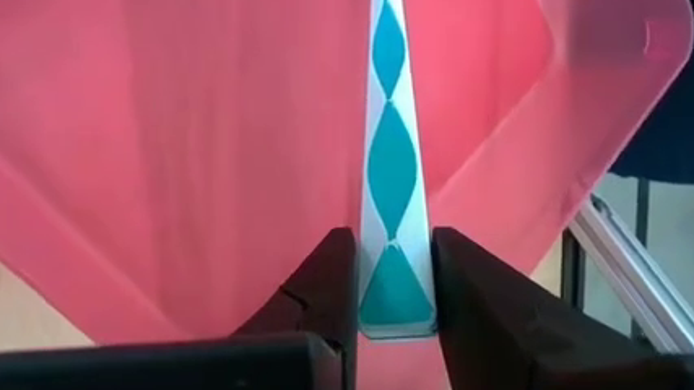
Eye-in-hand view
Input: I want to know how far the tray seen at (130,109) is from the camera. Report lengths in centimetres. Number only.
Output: 17.9
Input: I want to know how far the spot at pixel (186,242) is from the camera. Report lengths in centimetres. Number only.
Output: 19.4
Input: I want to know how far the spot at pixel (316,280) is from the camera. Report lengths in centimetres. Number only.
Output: 8.0
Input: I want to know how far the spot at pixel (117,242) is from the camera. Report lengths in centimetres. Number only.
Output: 18.2
